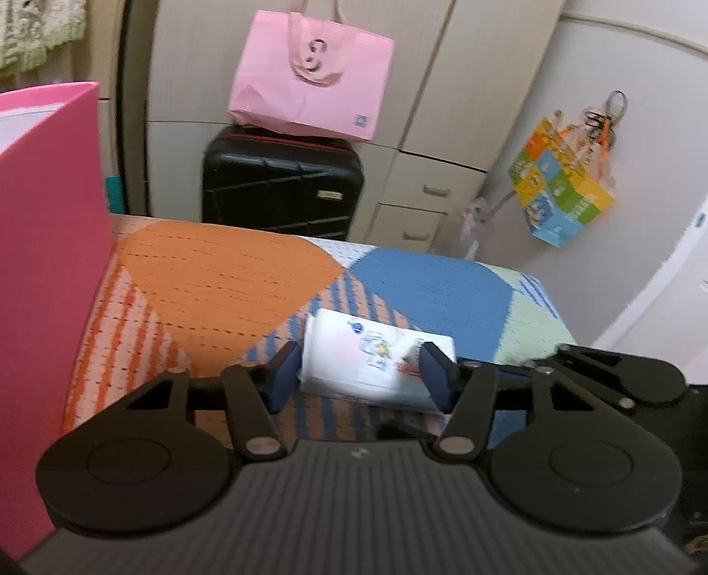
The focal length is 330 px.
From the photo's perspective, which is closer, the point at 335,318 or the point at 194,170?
the point at 335,318

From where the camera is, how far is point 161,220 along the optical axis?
205 mm

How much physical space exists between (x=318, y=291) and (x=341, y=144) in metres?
0.600

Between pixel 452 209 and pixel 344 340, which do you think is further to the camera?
pixel 452 209

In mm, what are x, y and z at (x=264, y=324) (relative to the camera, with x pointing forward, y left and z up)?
(174, 51, -28)

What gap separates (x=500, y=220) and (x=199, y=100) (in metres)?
0.917

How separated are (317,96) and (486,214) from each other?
0.673m

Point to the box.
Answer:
[44,266]

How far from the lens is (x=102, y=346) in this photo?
12.8cm

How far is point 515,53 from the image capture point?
0.709m

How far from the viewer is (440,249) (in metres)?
1.147

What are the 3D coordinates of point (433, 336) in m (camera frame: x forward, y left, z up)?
(0.164, -0.039, -0.032)

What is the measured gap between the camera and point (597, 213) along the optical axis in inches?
22.81

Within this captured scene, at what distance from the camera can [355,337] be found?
0.153 meters

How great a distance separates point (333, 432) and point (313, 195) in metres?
0.582

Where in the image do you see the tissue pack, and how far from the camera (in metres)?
(376, 356), 0.149 metres

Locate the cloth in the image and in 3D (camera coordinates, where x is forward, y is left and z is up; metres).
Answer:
(229,274), at (0.191, 0.078, 0.000)

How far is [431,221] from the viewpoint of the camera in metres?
1.109

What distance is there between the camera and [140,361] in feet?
0.432
